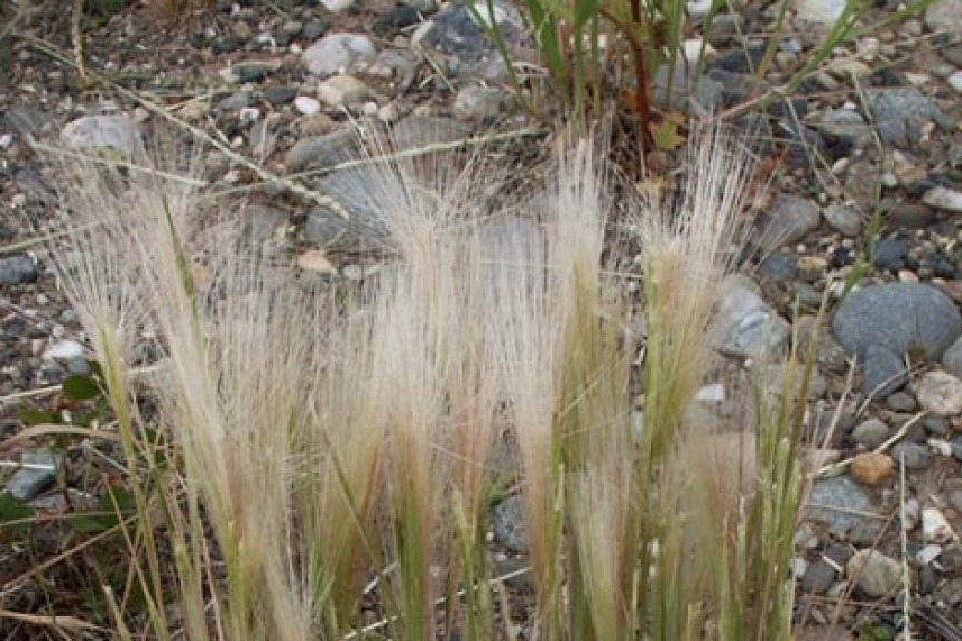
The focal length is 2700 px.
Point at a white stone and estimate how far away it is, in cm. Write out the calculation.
Position in the image: (104, 136)
Edges: (61, 135), (185, 117)
Size in pixels = √((185 - 61)² + (135 - 117)²) = 125 px
Real size ≈ 7.5 cm
Distance = focal length × real size / size in pixels = 2700 × 7.5 / 125 = 162.0 cm
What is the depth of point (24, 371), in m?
1.454
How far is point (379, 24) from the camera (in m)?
1.699
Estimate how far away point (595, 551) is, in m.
0.945
